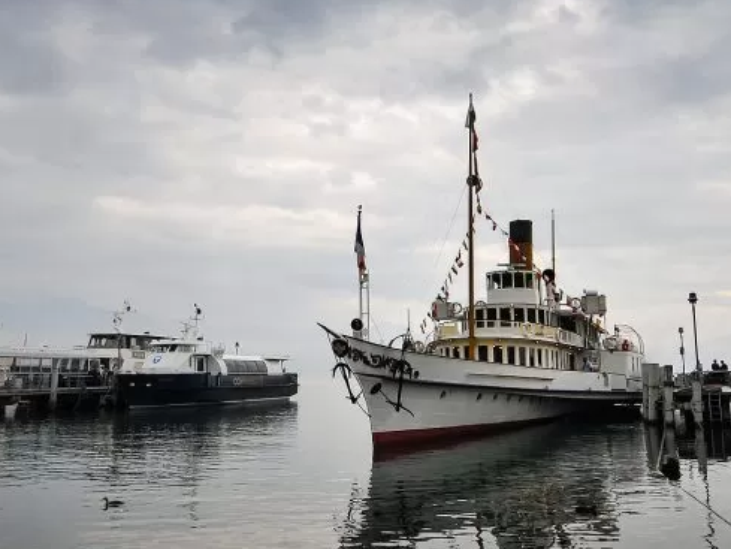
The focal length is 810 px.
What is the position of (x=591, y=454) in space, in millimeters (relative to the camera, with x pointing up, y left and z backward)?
(-7990, -9954, -36644)

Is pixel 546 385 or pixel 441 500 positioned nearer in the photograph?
pixel 441 500

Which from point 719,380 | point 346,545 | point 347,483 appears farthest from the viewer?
point 719,380

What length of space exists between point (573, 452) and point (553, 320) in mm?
15635

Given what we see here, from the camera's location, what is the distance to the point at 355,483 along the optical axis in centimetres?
2840

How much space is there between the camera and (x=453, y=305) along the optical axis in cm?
5098

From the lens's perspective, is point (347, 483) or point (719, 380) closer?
point (347, 483)

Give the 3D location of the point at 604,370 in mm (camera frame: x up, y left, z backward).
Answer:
(-7017, -17303, -60166)

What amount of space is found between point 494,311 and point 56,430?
28345mm

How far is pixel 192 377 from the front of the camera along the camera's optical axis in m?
74.6

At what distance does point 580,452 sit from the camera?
37.1 m

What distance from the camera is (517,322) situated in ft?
159

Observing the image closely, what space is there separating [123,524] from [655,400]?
4042 centimetres

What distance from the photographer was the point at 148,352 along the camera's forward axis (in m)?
77.4

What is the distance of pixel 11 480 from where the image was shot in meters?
27.7

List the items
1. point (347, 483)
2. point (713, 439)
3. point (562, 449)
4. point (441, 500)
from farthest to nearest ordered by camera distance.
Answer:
1. point (713, 439)
2. point (562, 449)
3. point (347, 483)
4. point (441, 500)

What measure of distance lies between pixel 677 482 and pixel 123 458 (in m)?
22.5

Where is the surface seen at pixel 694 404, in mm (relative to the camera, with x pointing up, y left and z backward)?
(-7158, -17914, -45491)

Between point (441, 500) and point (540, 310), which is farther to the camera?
point (540, 310)

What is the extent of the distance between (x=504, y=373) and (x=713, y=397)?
16.5 m

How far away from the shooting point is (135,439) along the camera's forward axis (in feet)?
148

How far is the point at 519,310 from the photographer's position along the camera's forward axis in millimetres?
48723

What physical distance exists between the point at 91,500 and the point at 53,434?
2649 cm
